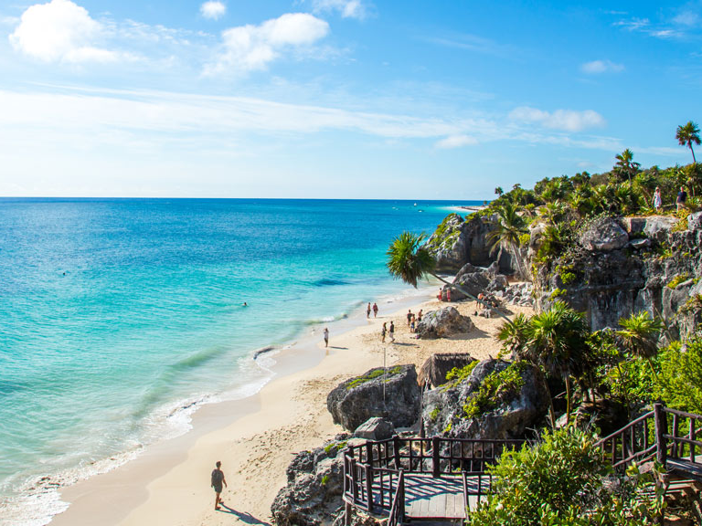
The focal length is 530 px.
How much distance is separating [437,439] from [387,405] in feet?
28.2

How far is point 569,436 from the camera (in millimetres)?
10062

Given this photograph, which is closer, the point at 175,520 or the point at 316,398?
the point at 175,520

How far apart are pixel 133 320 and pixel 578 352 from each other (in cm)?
3817

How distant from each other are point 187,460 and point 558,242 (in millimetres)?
22863

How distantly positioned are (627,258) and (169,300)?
40.9 meters

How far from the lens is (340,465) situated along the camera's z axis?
16286 mm

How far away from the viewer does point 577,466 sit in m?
9.64

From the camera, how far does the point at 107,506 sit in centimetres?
1886

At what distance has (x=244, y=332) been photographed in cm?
4267

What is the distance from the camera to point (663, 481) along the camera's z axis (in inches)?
457

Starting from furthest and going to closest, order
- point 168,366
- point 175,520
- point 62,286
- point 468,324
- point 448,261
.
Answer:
point 448,261 → point 62,286 → point 468,324 → point 168,366 → point 175,520

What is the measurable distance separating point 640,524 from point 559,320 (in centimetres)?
902

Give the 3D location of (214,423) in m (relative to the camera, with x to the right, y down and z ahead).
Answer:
(-6.86, 8.04, 26.11)

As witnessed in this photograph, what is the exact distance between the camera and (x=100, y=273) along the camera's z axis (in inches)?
2723

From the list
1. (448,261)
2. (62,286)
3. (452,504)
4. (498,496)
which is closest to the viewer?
(498,496)

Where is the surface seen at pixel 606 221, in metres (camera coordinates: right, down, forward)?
(13.93, -2.27, 30.27)

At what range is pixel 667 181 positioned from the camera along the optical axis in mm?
47825

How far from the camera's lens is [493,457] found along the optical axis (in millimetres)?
15183

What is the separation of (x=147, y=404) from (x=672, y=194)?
39234 millimetres

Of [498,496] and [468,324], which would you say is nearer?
[498,496]

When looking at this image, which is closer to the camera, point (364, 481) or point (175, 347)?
point (364, 481)

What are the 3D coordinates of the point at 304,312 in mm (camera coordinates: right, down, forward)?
(-4506, 4808, 50865)
